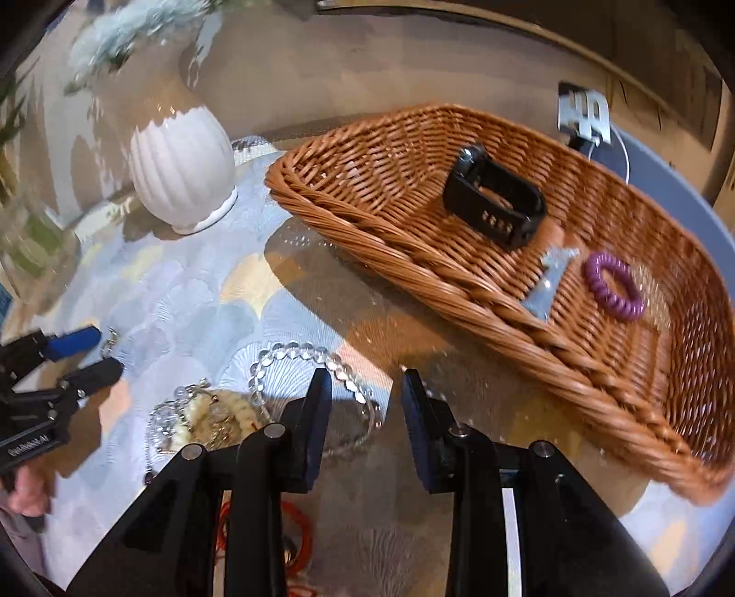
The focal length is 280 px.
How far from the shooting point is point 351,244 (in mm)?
95

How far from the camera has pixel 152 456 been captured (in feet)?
0.350

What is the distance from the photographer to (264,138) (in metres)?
0.262

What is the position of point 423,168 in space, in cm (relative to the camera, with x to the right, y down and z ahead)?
(4.7, -11.3, 21.0)

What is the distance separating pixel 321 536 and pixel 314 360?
87 millimetres

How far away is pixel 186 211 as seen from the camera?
0.190 meters

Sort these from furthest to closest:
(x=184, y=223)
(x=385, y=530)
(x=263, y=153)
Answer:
(x=263, y=153), (x=184, y=223), (x=385, y=530)

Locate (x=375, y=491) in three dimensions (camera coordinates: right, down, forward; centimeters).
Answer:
(0.4, 7.8, 10.0)

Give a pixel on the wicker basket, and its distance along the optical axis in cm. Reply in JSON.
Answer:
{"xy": [368, 230], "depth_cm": 9.6}

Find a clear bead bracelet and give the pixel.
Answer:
(319, 359)

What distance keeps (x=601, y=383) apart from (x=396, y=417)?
0.284 feet

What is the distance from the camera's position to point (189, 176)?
16.7cm

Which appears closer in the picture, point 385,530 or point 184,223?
point 385,530

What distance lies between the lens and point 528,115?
29.7 centimetres

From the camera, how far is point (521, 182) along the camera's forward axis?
0.152 m

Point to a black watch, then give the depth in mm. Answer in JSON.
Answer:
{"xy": [494, 202], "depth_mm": 130}

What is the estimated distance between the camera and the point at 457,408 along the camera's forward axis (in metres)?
0.119

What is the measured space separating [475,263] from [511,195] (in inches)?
2.51

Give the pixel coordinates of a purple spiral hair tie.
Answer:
(613, 285)

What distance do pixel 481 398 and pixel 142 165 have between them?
0.889 feet

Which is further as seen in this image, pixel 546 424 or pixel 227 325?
pixel 227 325
